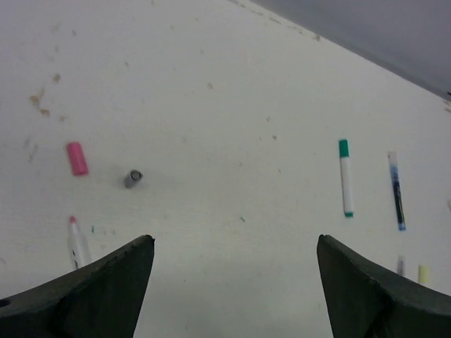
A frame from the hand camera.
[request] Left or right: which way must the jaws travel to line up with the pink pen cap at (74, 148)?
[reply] left
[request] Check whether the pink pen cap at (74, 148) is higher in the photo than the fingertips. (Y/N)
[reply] Y
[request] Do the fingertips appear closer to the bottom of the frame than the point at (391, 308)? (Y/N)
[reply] N
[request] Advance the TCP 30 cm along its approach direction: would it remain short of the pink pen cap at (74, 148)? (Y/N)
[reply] N
